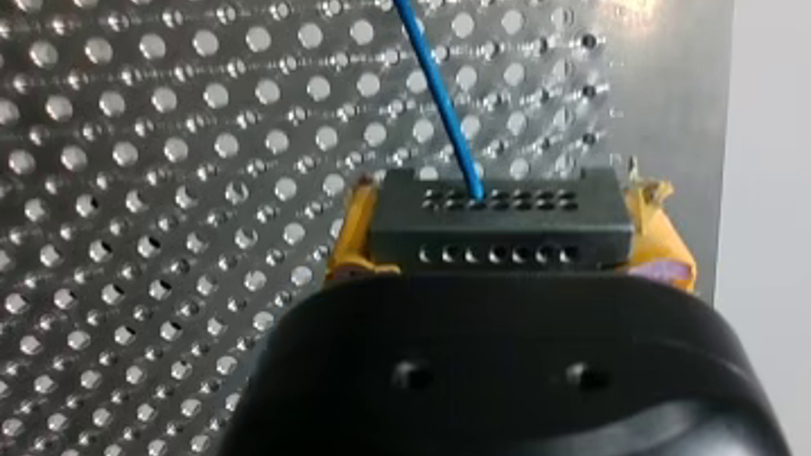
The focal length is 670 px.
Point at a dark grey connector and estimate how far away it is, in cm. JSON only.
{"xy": [498, 222], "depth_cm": 11.0}
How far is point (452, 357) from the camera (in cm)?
7.0
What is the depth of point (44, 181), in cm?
27.5
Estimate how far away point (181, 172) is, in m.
0.28
